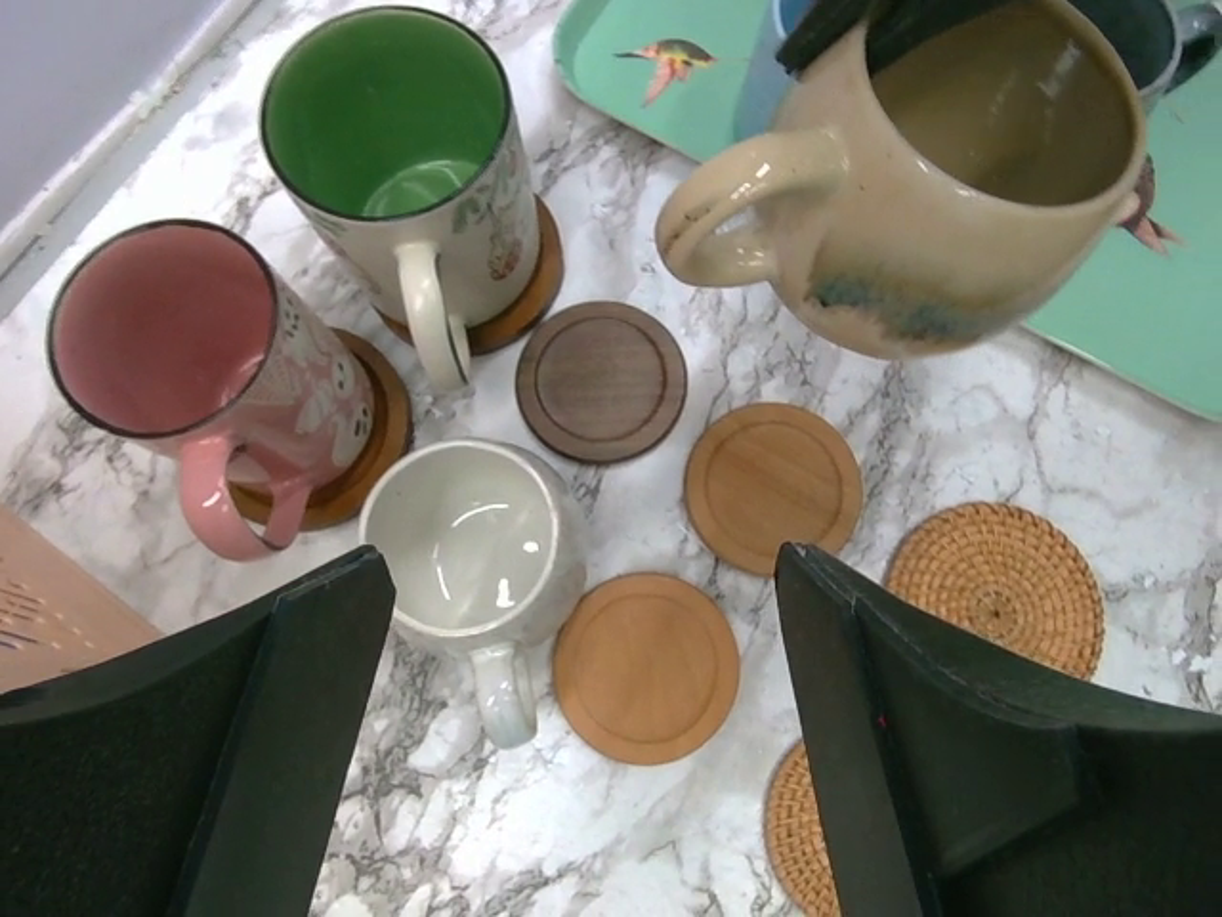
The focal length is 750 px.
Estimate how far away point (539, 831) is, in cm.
35.1
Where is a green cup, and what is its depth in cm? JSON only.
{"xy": [392, 134], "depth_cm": 36.8}
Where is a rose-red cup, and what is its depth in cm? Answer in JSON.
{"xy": [163, 335], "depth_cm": 30.6}
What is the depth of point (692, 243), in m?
0.198
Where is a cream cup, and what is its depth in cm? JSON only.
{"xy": [468, 554], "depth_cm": 36.4}
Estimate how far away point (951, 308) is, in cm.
20.2
